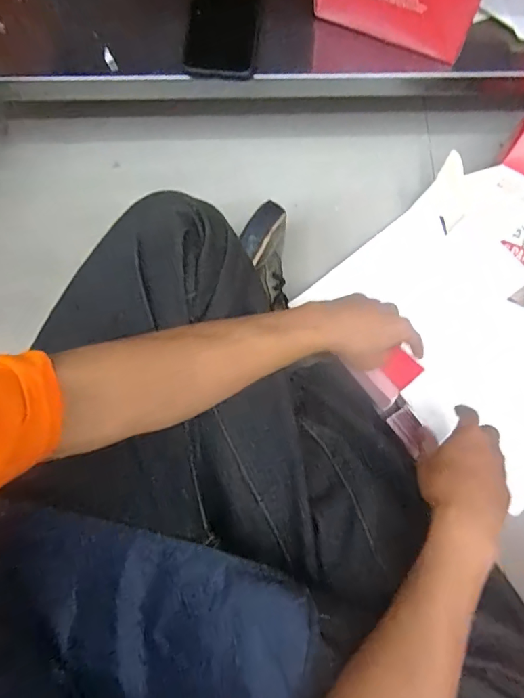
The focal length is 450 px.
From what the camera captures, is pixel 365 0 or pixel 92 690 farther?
pixel 365 0

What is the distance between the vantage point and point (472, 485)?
13.56 inches

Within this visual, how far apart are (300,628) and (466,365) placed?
0.36 m

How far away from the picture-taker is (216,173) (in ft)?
2.00

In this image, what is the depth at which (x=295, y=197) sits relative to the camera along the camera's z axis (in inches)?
23.37

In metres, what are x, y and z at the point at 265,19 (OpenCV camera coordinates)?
(0.009, -0.458, 0.598)

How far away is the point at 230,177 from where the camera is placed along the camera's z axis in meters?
0.61

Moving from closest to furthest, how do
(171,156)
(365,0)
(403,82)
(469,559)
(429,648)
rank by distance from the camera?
(429,648) < (469,559) < (365,0) < (403,82) < (171,156)

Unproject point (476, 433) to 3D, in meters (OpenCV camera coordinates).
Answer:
(0.189, 0.072, 0.376)

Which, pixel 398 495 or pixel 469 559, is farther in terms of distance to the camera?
pixel 398 495

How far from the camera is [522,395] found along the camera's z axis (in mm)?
527

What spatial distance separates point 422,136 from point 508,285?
0.24 metres

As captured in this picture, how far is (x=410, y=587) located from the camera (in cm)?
31.8

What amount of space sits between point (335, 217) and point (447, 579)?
1.434 ft

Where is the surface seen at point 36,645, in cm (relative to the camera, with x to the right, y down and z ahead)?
(-15.0, 20.0, 33.3)

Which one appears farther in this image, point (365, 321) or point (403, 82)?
point (403, 82)

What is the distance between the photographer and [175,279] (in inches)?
16.18

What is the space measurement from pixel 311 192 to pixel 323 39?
179mm

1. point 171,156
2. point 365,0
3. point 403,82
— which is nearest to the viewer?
point 365,0

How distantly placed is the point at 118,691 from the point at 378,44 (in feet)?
2.15

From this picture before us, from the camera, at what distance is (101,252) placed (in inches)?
15.62

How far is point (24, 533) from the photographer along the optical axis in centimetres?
35.0

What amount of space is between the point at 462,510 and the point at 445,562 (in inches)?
1.61
